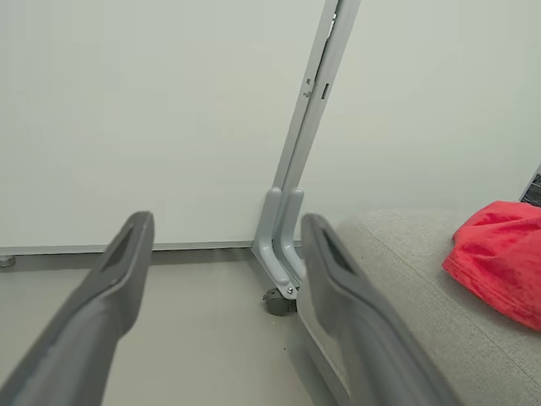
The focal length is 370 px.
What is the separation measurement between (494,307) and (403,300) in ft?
0.331

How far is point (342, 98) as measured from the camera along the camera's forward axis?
2.817 feet

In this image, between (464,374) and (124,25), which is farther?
(124,25)

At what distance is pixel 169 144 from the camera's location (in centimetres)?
71.8

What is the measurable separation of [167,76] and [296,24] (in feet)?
0.887

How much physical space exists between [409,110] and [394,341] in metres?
0.981

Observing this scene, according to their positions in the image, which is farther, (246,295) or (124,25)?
(246,295)

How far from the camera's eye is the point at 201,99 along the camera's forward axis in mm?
704

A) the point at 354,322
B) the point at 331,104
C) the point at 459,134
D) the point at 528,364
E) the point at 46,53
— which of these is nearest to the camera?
the point at 354,322

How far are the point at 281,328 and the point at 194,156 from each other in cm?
41.5

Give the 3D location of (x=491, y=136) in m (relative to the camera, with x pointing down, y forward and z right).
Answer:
(-0.194, 1.154, 0.637)

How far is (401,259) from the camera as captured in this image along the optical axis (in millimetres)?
548

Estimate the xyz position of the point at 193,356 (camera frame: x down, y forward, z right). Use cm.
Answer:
(28.9, 67.2, -14.3)

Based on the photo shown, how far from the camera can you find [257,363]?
27.70 inches

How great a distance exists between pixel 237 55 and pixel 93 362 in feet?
2.318

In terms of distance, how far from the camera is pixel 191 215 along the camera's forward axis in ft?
2.705

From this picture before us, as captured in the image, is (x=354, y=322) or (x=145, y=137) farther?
(x=145, y=137)

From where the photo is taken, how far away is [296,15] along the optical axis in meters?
0.713

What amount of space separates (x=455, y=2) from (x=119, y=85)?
756 mm

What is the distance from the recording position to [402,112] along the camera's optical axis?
0.957m

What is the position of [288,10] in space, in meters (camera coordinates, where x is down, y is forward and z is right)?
(-0.364, 0.702, 0.034)

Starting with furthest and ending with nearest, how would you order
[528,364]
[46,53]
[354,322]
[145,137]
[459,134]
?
[459,134]
[145,137]
[46,53]
[528,364]
[354,322]

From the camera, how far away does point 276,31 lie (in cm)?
71.0
